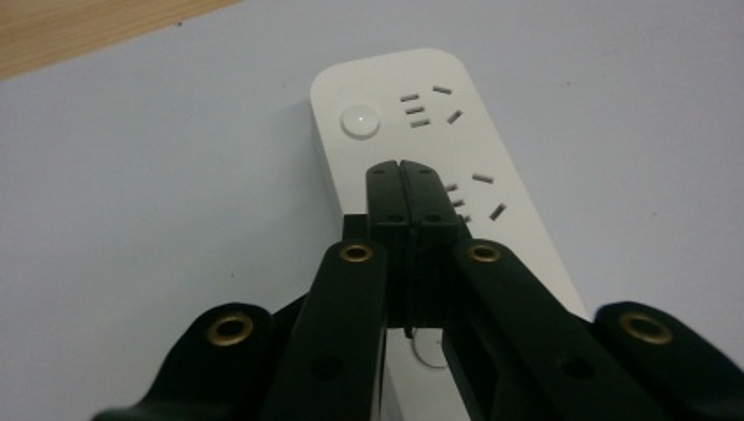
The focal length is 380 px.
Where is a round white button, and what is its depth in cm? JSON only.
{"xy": [360, 118], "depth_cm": 15.0}
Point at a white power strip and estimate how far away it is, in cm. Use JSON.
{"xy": [399, 109], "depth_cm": 15.4}
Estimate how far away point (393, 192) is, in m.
0.092
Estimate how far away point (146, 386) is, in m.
0.136
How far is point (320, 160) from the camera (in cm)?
16.1
